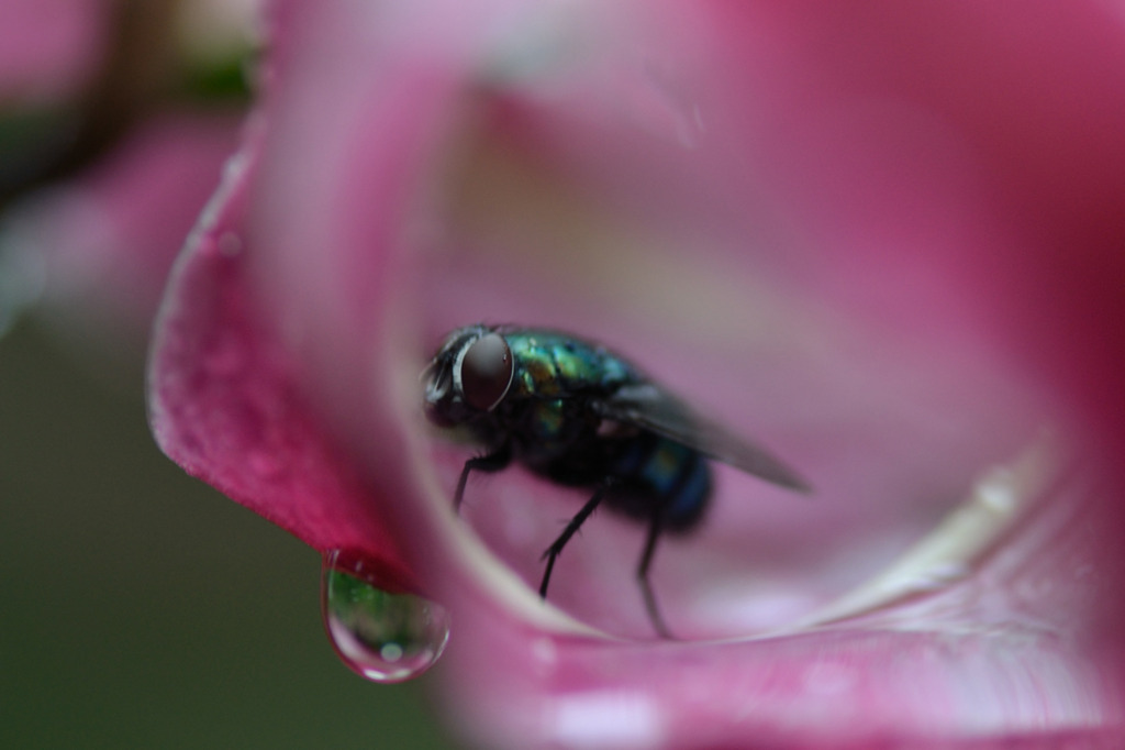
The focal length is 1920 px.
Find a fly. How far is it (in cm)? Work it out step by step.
Location: (587, 432)
Endpoints: (434, 359), (805, 489)
Span in pixels = sqrt((805 - 434)^2 + (489 - 359)^2) = 393 px
Physical span: about 1.1 cm
Distance = focal length * physical span / span in pixels = 1920 * 1.1 / 393 = 5.4 cm
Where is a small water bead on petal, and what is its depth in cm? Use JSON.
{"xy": [379, 622], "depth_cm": 4.5}
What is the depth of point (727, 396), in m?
0.06
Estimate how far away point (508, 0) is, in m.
0.06
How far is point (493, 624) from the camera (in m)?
0.05
